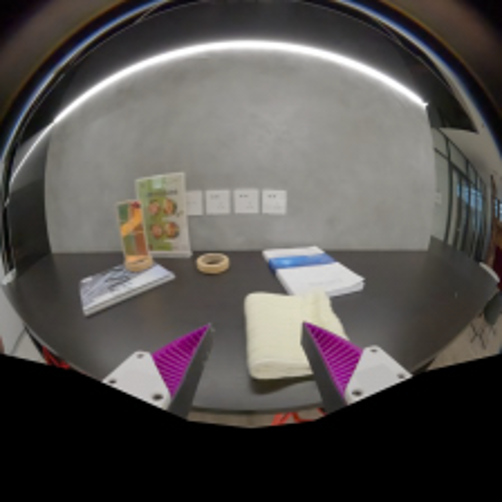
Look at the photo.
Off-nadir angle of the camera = 69 deg
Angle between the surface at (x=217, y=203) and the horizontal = 89 deg
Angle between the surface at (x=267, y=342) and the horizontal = 16 deg
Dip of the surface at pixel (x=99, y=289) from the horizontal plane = 1 deg
